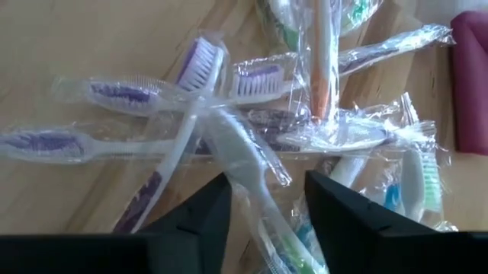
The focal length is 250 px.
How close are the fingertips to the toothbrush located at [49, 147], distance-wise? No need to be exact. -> Close to 4 inches.
